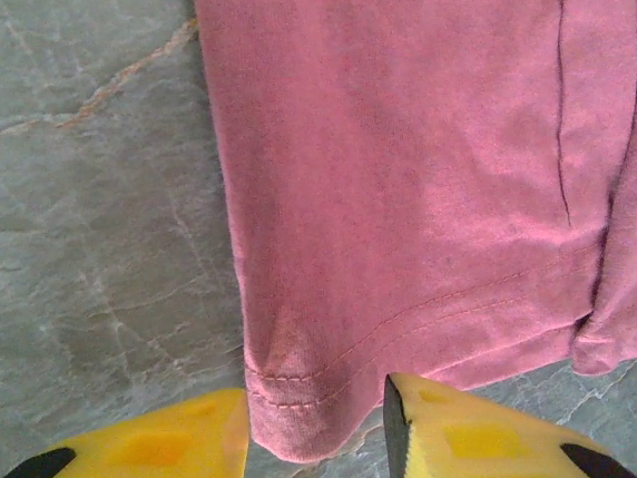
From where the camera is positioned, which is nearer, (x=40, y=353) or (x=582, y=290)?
(x=40, y=353)

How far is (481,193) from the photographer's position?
121 millimetres

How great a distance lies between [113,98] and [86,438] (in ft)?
0.205

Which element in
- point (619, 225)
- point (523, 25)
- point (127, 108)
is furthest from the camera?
point (619, 225)

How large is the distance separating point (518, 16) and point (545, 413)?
0.444ft

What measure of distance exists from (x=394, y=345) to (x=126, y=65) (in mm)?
94

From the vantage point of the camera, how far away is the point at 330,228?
105 millimetres

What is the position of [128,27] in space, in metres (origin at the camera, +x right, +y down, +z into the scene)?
(-0.037, -0.042, 0.085)

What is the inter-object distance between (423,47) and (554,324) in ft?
0.310

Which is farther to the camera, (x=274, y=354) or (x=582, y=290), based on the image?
(x=582, y=290)

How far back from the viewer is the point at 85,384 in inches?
3.90

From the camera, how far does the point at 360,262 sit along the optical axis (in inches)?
4.39

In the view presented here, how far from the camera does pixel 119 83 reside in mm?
86

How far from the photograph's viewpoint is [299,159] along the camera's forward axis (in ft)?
0.323

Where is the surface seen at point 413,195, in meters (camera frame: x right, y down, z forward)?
(0.025, -0.011, 0.114)

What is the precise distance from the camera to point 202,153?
0.314ft

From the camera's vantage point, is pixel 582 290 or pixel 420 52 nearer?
pixel 420 52

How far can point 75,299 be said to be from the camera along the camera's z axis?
9.4cm

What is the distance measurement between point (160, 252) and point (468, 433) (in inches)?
2.80

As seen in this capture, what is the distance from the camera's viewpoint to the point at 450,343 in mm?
127

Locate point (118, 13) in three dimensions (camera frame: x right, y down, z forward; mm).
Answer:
(-39, -44, 83)

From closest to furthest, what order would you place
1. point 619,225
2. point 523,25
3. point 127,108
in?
point 127,108
point 523,25
point 619,225

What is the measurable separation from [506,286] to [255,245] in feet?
0.258
